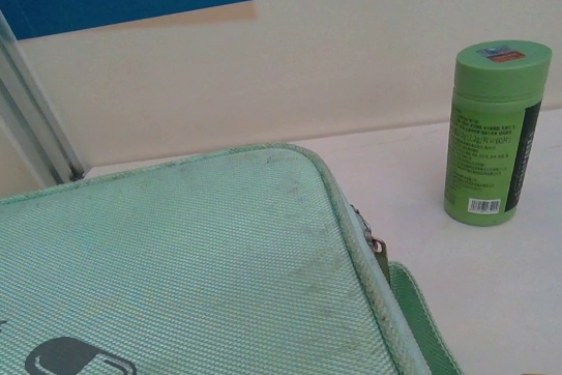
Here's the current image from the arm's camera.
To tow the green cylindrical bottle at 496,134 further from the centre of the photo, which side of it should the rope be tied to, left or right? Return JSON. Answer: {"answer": "right"}
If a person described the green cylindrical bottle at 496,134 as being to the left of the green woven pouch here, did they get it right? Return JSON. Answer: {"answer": "no"}
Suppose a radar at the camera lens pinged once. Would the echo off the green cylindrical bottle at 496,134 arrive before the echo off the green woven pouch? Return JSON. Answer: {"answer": "no"}
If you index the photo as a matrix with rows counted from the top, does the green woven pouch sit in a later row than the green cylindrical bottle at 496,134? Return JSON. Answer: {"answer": "yes"}
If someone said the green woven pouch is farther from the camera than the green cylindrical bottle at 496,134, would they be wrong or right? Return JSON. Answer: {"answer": "wrong"}
